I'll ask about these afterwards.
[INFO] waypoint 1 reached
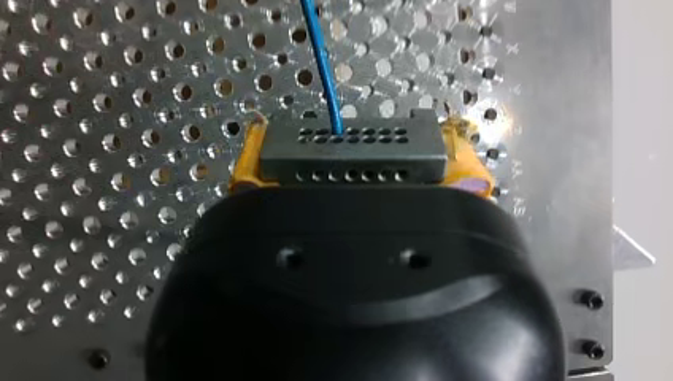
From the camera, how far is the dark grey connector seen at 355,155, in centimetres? 12.0 cm
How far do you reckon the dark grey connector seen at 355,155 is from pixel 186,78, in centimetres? 14.6 cm
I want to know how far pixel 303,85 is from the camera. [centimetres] 23.7 cm
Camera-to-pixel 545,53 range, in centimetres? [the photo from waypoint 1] 23.5 cm
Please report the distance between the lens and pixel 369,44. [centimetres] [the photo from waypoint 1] 23.3 cm
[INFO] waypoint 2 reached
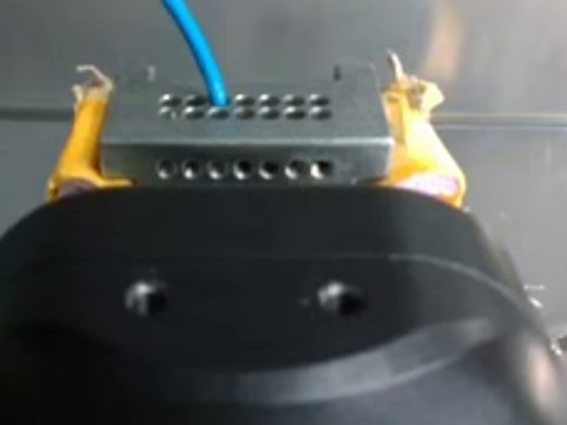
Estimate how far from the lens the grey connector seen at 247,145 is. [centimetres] 11.9 cm
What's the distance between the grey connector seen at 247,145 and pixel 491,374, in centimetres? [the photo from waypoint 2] 5.6 cm
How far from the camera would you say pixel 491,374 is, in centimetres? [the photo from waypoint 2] 7.7 cm
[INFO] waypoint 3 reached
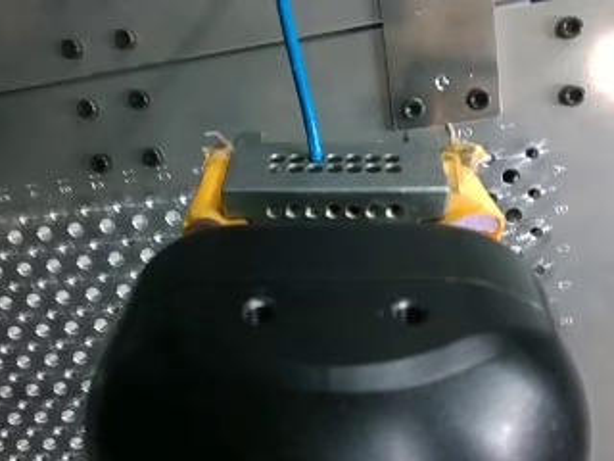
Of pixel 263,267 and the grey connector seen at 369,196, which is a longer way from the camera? the grey connector seen at 369,196
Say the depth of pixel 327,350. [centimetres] 7.2 cm
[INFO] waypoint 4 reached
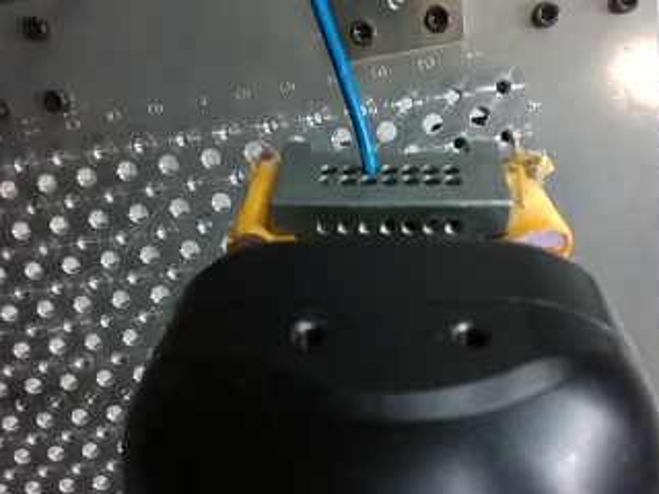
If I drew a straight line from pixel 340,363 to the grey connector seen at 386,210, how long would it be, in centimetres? 5.1 cm
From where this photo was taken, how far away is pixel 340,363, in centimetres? 7.4 cm
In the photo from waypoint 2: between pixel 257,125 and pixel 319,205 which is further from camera pixel 257,125
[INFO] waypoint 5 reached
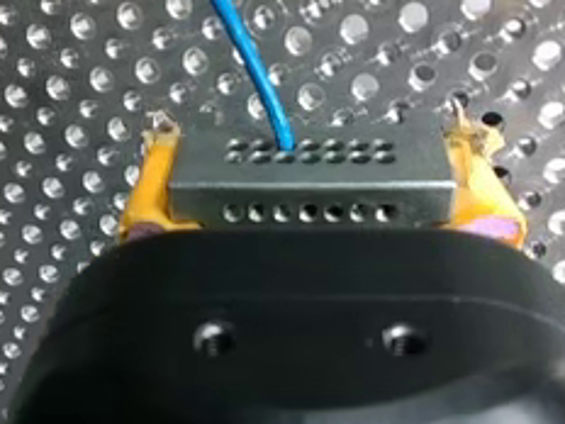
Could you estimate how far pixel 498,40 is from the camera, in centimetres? 24.0 cm
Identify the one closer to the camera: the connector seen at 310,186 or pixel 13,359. the connector seen at 310,186
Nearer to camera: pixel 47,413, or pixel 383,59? pixel 47,413
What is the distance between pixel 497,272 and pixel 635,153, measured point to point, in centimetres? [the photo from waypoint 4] 20.4 cm
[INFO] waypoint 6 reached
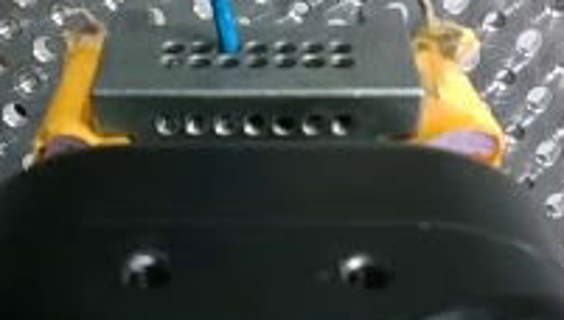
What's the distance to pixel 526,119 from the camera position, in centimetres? 29.6 cm
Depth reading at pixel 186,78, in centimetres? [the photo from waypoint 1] 23.4 cm
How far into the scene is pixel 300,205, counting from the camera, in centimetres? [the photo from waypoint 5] 12.1 cm
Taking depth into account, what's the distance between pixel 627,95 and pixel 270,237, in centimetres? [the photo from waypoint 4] 19.4 cm
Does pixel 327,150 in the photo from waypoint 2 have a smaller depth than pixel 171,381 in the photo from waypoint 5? no
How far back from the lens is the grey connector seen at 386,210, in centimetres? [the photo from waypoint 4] 11.9 cm
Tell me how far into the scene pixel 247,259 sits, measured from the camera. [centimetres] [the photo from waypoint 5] 9.0 cm
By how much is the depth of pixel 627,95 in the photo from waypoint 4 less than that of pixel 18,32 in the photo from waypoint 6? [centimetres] 4.4 cm
